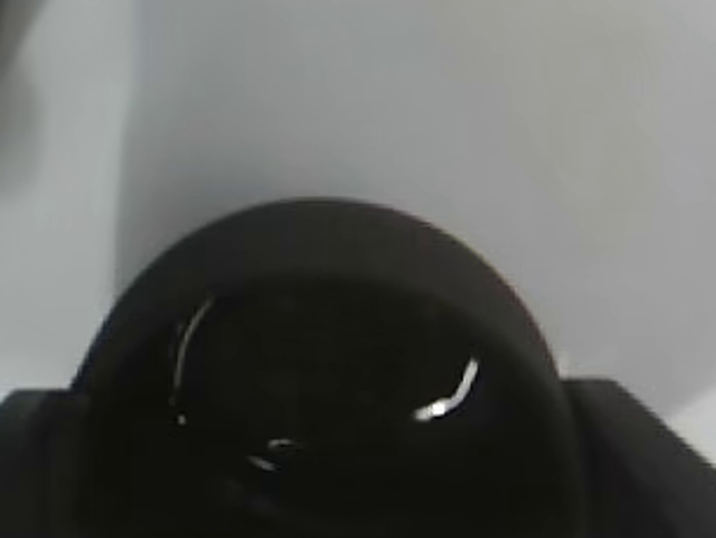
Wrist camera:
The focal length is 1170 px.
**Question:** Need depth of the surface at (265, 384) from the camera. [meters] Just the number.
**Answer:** 0.140

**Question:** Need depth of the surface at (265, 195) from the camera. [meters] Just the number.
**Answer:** 0.142

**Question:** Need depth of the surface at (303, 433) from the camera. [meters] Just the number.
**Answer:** 0.141

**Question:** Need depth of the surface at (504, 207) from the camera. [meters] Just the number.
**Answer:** 0.138

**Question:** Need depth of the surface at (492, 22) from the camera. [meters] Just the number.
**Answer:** 0.133

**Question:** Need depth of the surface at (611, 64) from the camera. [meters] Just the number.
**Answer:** 0.133

